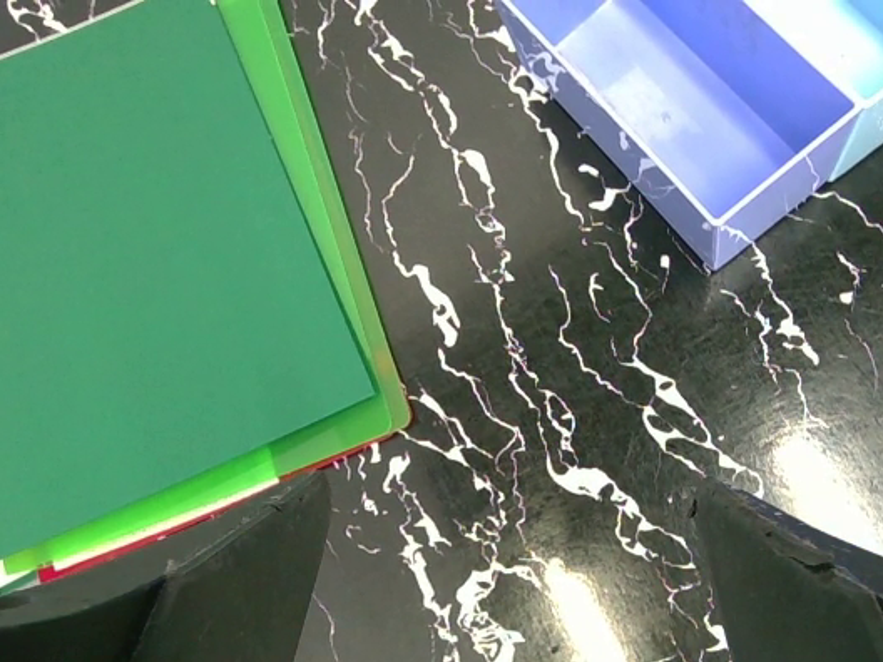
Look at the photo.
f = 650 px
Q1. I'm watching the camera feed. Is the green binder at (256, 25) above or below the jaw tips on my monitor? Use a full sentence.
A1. In the image, the green binder at (256, 25) is above the jaw tips.

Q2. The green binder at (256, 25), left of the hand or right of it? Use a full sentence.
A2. Relative to the gripper, the green binder at (256, 25) is on the left.

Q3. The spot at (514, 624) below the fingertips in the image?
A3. Yes.

